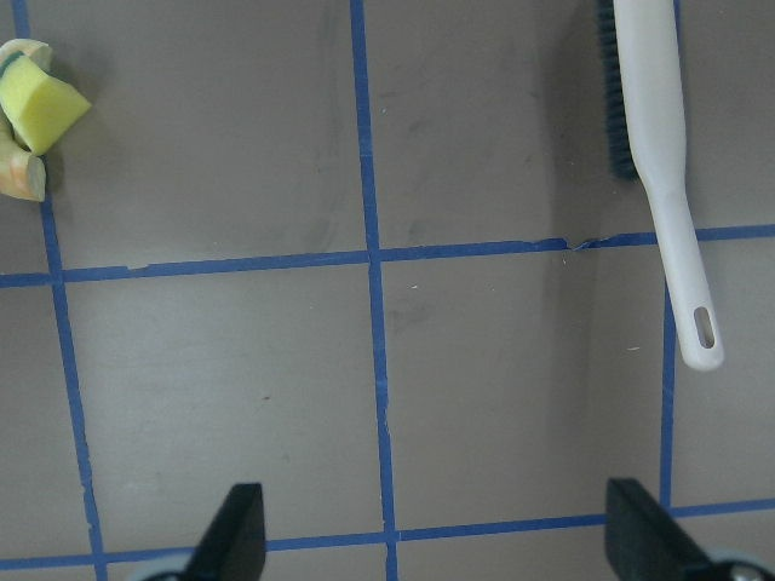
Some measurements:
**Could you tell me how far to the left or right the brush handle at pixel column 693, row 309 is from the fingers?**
Roughly 18.8 centimeters right.

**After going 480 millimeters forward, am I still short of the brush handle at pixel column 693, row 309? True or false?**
false

